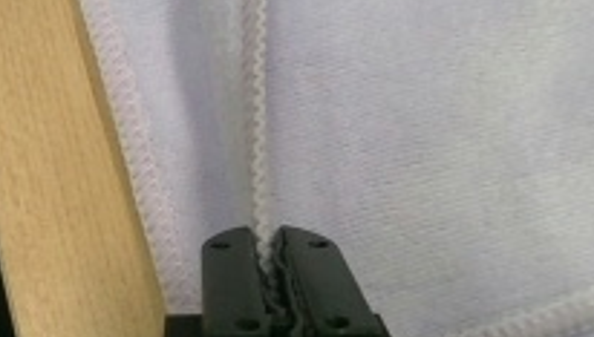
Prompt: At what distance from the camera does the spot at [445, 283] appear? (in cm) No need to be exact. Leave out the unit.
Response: 13

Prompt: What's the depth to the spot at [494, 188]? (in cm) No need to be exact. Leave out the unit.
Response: 14

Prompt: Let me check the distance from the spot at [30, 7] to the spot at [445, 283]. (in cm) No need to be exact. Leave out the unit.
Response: 11

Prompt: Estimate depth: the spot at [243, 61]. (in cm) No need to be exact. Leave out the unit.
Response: 14

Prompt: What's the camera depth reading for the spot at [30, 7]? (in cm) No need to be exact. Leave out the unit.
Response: 14

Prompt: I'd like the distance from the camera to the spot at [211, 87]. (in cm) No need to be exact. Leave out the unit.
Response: 14

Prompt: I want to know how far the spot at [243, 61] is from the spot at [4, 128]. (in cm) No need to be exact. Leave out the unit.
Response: 5

